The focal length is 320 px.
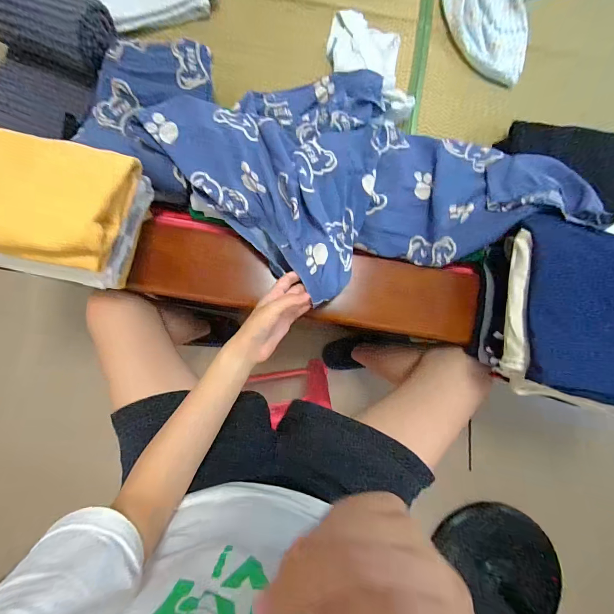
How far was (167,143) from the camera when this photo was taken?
0.47 meters

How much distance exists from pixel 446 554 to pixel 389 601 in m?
1.08

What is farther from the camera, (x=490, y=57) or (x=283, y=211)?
(x=490, y=57)

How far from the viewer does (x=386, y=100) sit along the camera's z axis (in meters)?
0.55

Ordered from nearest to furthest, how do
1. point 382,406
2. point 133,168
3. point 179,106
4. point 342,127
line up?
point 133,168 → point 179,106 → point 342,127 → point 382,406

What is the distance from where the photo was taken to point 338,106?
538 millimetres

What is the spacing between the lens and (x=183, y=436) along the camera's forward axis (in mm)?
360

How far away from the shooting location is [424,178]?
0.53 m

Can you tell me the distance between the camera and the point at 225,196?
47.6cm

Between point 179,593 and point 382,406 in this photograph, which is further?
point 382,406

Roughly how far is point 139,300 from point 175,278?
0.241 ft

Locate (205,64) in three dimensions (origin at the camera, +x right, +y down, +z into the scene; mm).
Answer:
(-164, -391, 497)

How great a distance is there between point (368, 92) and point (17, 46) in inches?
23.57

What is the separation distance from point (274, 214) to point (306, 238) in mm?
64

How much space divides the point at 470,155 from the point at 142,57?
563 millimetres

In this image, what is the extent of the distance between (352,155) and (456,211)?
0.19 metres

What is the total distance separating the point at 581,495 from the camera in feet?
3.95

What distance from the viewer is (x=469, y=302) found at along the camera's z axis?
21.84 inches

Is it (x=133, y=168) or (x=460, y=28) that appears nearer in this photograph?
(x=133, y=168)

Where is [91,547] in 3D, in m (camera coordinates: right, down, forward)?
(-0.179, 0.198, 0.261)

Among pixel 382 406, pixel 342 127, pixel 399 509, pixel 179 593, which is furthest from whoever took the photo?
pixel 382 406

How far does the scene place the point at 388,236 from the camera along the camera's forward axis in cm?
54.3

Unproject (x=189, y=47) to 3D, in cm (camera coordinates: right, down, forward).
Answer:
(-18.6, -41.1, 48.7)
